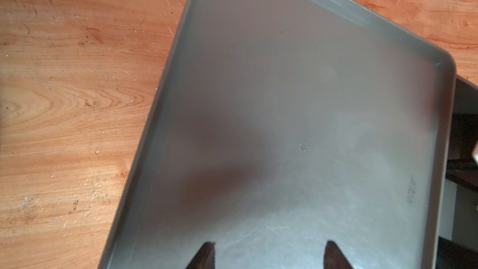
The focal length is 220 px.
Prompt: Should the gripper go up or down in the onboard camera view so it's aimed squarely at the metal tray at x=292, y=152?
Response: up

Prompt: L/R offset to the metal tray at x=292, y=152 from the tips, in inches? Leave out the unit. Count right as positive.
Response: 0.6

Prompt: By how much should the gripper move forward to bring its tips level with the metal tray at x=292, y=152, in inches? Leave out the unit.
Response: 2.2

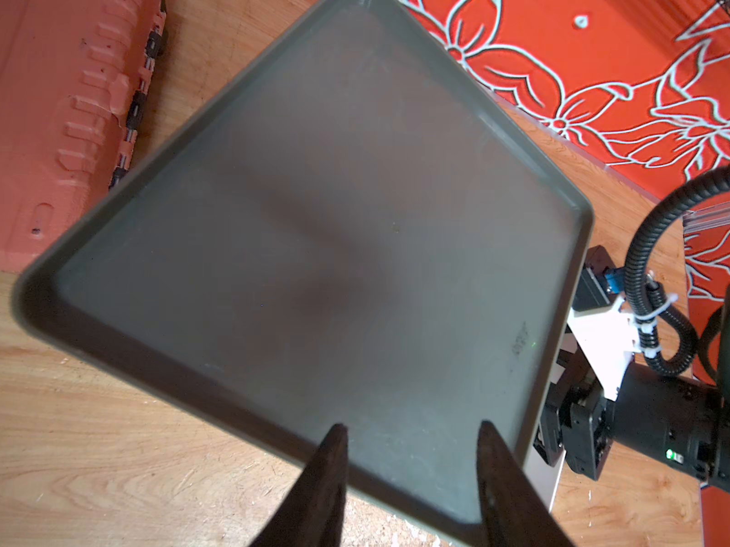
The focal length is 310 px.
Prompt: Should the gripper go up or down in the onboard camera view so it's aimed squarely at the red case at x=61, y=59?
Response: up

Prompt: L/R offset to the red case at x=61, y=59 from the tips, in inches? Leave out the unit. Count right as positive.
Response: -10.1

Prompt: By how much should the gripper move forward to bring its tips level with the red case at x=61, y=59, in inches? Leave out the unit.
Response: 7.9

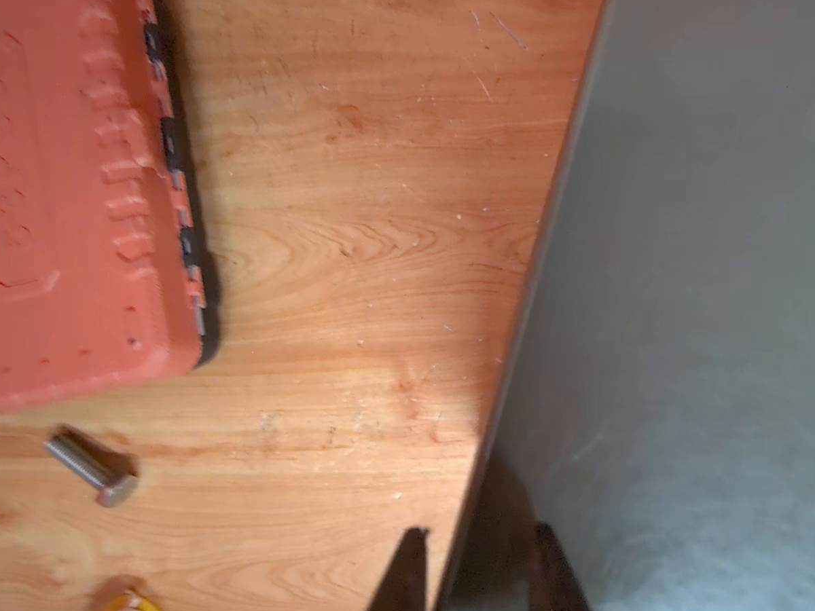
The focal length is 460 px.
Prompt: Should the gripper go up or down in the onboard camera view so it's aimed squarely at the orange case at x=9, y=94?
Response: up

Prompt: L/R offset to the orange case at x=9, y=94 from the tips, in inches? Leave out the unit. Positive means right.
Response: -10.8

Prompt: By how much should the gripper move forward to bring its tips level with the orange case at x=9, y=94, in inches? Leave out the unit.
Response: 8.9

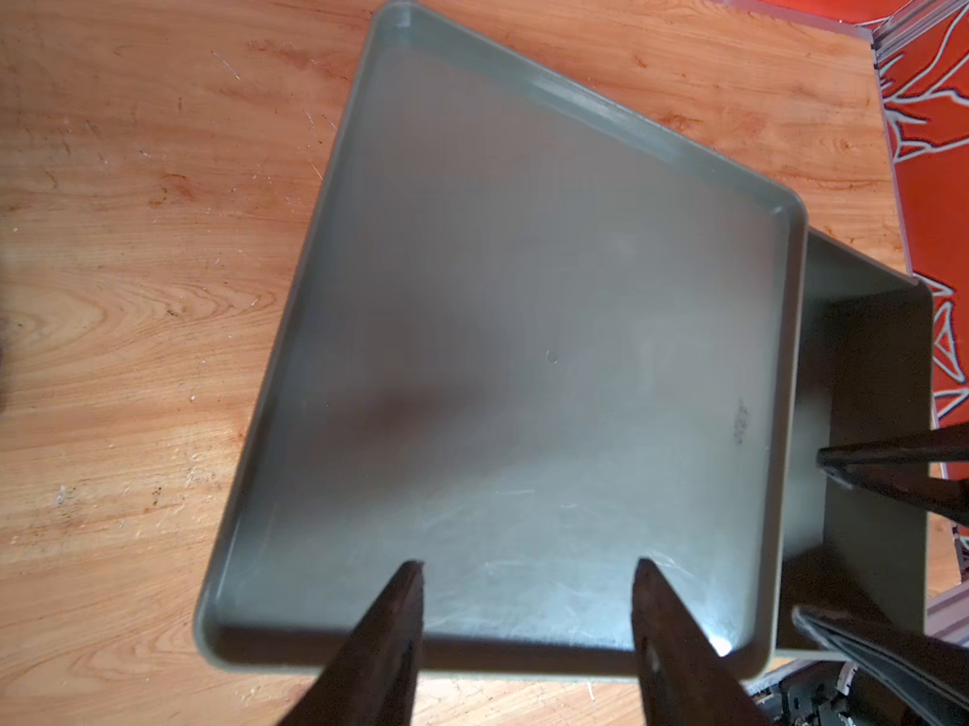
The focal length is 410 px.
Prompt: By how much should the gripper move forward to bring its tips level with the metal tray at x=522, y=414, in inches? Leave out the unit.
Response: 2.3

